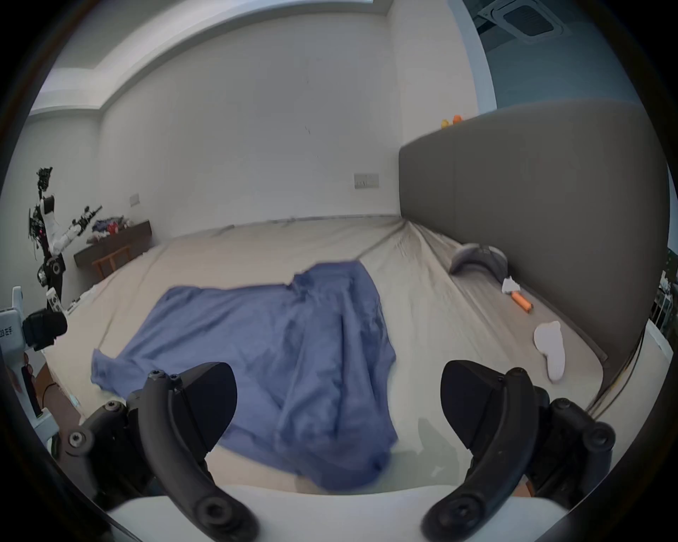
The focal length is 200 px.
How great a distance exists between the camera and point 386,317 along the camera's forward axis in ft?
1.22

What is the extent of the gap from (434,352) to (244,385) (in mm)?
293

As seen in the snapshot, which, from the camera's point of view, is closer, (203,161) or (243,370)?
(243,370)

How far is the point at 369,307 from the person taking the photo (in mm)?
383

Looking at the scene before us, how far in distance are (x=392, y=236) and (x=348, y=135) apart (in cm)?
86.8

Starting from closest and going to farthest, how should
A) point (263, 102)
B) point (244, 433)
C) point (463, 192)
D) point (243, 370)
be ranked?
point (244, 433)
point (243, 370)
point (463, 192)
point (263, 102)

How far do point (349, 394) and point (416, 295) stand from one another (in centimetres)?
28.4

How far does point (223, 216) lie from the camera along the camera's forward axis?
1.35 metres

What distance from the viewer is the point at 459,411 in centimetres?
6.2

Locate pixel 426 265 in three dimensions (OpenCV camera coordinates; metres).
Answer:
(0.265, -0.018, 0.569)

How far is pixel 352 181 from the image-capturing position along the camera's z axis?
132.4 cm

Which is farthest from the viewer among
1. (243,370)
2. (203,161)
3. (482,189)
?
(203,161)

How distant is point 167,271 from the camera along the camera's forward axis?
2.183 ft

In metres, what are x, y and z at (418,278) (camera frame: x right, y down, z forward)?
(0.209, 0.019, 0.501)

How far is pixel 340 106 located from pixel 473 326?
4.871ft

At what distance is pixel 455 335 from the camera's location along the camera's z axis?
30.4cm

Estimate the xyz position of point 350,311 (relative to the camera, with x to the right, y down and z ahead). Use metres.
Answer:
(0.021, 0.075, 0.365)

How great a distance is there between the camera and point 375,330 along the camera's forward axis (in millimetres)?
325

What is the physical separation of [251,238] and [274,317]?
75.3 cm

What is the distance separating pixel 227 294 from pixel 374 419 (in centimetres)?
45.4

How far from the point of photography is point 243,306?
409 mm

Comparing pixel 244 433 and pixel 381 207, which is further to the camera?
pixel 381 207

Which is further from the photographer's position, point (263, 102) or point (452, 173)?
point (263, 102)
